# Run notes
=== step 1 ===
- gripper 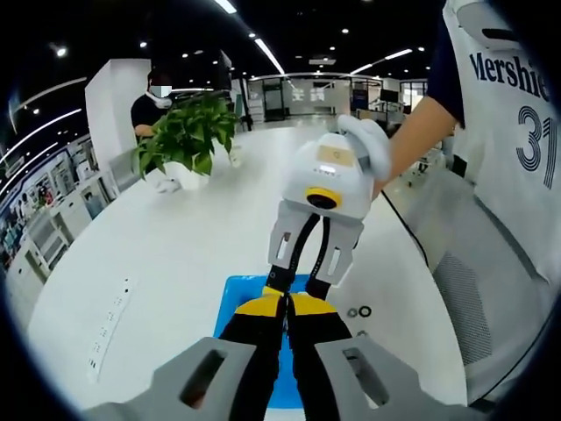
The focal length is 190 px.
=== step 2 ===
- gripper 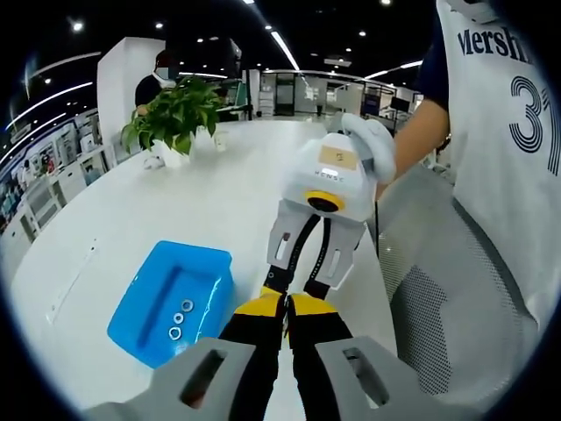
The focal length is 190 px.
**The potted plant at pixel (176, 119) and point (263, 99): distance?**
6314 millimeters.

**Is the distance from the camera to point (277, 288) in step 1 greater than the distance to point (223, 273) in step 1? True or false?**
False.

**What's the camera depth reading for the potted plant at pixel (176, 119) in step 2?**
459 millimeters.

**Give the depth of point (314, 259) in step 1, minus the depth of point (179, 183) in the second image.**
-173 millimeters.

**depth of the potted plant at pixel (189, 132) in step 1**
442 millimeters.

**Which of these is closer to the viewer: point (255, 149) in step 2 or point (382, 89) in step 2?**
Point (255, 149) in step 2.

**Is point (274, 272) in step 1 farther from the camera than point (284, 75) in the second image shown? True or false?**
False.

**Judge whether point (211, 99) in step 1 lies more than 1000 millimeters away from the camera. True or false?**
False.

